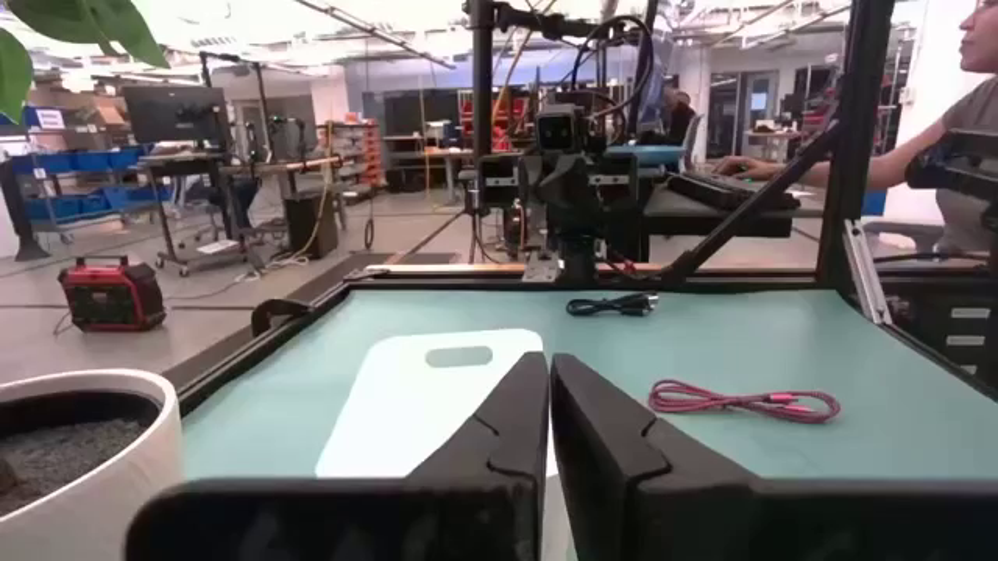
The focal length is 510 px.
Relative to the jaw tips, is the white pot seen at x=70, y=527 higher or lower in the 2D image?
lower
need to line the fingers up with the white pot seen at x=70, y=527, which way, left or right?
left
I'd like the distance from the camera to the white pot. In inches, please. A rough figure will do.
7
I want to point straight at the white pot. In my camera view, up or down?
down
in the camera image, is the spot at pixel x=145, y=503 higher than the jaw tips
no
